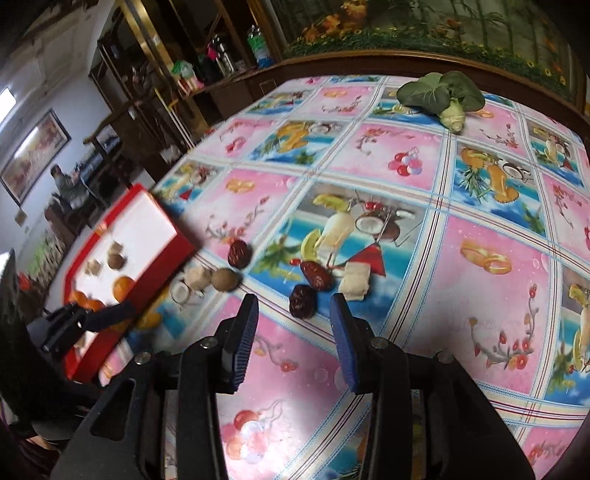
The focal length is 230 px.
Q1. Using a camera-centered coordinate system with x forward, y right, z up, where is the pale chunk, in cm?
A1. [14.4, 4.1, -2.5]

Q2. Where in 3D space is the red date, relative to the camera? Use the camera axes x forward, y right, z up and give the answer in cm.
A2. [15.6, 0.7, -4.1]

